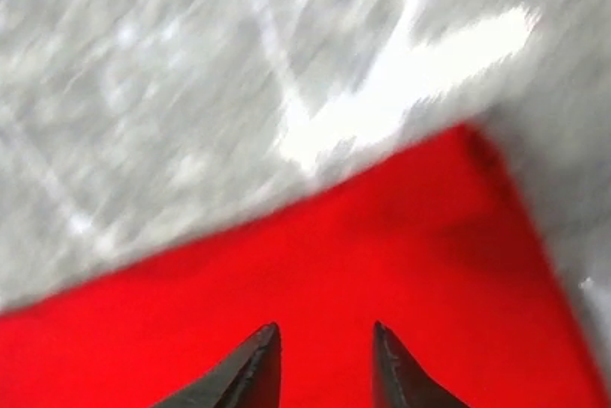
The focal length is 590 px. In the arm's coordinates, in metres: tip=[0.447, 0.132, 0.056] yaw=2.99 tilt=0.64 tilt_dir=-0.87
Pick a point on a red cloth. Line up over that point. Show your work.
Red cloth: pixel (420, 247)
Spot straight below the gripper: (392, 277)
Gap right in the picture ≈ 0.008 m
Gap up in the picture ≈ 0.012 m
Picture right, in the arm's axes = (cos(yaw), sin(yaw)) = (cos(2.99), sin(2.99)) = (-0.989, 0.151)
Picture up, in the arm's axes = (-sin(yaw), cos(yaw)) = (-0.151, -0.989)
Move = gap right * picture right + gap up * picture up = 0.008 * (-0.989, 0.151) + 0.012 * (-0.151, -0.989) = (-0.010, -0.011) m
Goal = tip + move = (0.447, 0.132) + (-0.010, -0.011) = (0.437, 0.121) m
Distance to move = sqrt((-0.010)^2 + (-0.011)^2) = 0.015 m
Lined up already (within 0.02 m)? 0.015 < 0.02, so yes
